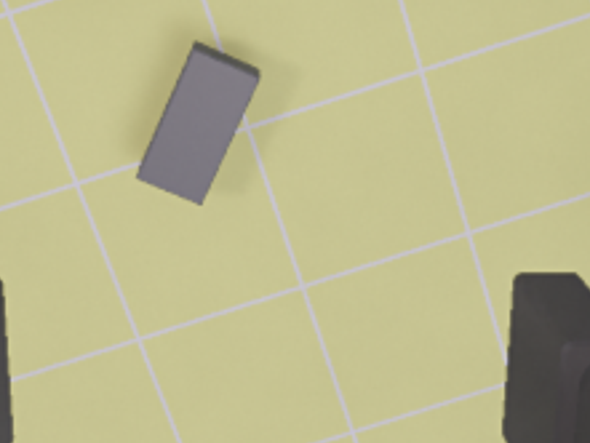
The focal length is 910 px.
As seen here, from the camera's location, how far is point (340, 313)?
0.266 metres

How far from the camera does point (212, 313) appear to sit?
0.263 meters

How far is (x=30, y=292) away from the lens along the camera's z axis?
25.6cm

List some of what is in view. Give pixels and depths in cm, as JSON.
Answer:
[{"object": "block", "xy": [198, 124], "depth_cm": 23.0}]

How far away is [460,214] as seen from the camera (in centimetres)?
25.8

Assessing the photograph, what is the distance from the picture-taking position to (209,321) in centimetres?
26.4

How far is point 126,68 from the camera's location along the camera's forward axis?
236 millimetres

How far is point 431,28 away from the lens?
23.9 centimetres

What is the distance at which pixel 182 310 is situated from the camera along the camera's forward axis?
262 mm
